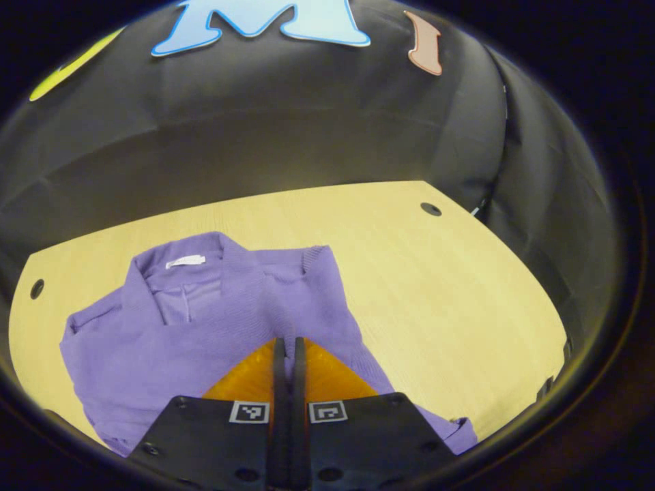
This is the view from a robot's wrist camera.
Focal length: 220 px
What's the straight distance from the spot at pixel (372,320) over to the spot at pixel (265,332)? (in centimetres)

11.7

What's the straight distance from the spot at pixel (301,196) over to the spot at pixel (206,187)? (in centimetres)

18.7

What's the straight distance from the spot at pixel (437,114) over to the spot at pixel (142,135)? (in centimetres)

66.0

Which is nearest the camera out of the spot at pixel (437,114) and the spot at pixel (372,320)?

spot at pixel (372,320)

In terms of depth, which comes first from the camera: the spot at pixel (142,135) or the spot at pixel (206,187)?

spot at pixel (142,135)

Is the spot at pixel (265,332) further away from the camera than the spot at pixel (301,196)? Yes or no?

no

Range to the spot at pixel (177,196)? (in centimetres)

34.0

